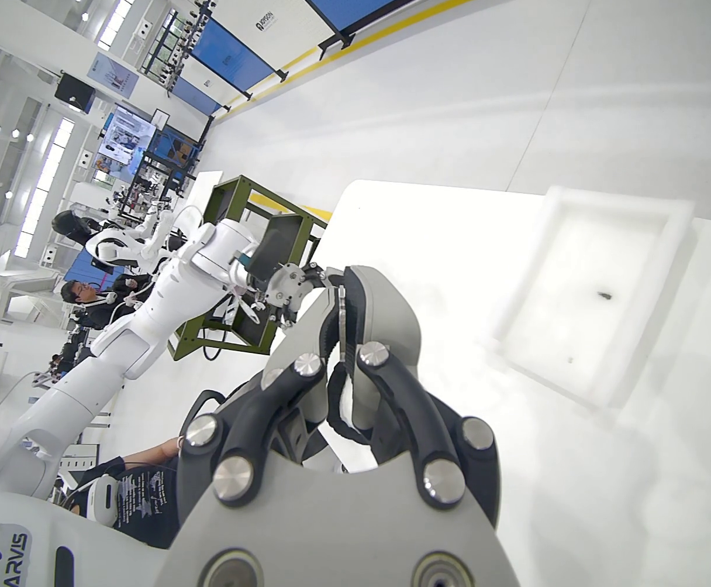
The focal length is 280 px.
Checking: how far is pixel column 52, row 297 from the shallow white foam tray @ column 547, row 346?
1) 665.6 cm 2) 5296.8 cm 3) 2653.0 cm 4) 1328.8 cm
1) 665.6 cm
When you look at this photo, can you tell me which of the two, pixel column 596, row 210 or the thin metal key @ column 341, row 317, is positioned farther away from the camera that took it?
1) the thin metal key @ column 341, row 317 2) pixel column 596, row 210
2) pixel column 596, row 210
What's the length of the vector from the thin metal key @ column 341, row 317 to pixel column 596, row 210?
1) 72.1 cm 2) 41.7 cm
2) 41.7 cm
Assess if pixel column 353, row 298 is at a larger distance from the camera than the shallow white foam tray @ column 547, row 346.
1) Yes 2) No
2) No
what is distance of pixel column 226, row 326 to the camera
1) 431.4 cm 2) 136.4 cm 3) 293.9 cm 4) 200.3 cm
2) 136.4 cm
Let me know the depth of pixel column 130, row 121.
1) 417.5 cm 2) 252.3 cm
1) 417.5 cm
